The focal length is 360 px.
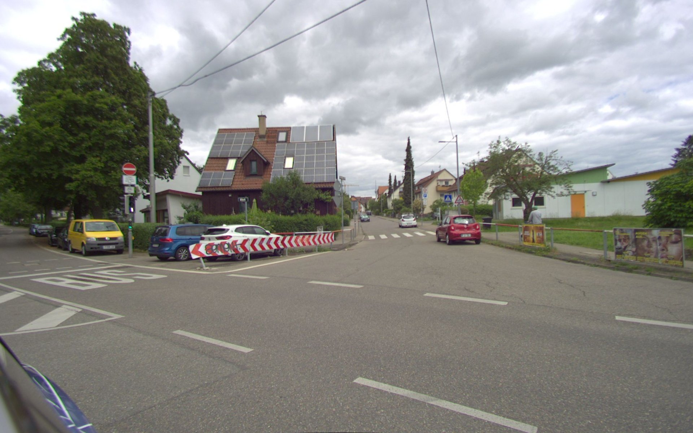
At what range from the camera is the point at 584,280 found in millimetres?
8053

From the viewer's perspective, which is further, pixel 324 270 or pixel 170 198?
pixel 170 198

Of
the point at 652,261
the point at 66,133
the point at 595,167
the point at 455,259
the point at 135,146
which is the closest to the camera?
the point at 652,261

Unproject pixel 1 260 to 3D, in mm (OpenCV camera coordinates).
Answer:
(-17742, 2292, 18835)

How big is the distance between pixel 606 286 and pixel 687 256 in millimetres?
3056

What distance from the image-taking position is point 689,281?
783 centimetres

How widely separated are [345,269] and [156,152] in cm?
2552

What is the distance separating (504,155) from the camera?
29.2m

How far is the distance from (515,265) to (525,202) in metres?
27.6

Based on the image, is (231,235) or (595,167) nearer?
(231,235)

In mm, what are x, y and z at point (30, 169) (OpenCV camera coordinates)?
(-23606, -3390, 27327)

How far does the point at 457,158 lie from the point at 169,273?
26.4 metres

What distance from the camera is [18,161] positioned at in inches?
1033

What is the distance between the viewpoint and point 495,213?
2018 inches

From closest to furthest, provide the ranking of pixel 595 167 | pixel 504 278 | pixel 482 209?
pixel 504 278, pixel 595 167, pixel 482 209

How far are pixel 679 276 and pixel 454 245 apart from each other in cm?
1034

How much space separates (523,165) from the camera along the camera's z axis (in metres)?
28.2

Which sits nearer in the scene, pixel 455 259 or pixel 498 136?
pixel 455 259

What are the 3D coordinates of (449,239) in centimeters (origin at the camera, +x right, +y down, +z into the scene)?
(552, 118, 1833)

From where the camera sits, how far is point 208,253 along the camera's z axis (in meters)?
12.7

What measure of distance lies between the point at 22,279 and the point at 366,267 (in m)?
11.1

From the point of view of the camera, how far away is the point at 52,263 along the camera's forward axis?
662 inches

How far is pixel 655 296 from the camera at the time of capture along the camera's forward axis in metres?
6.49
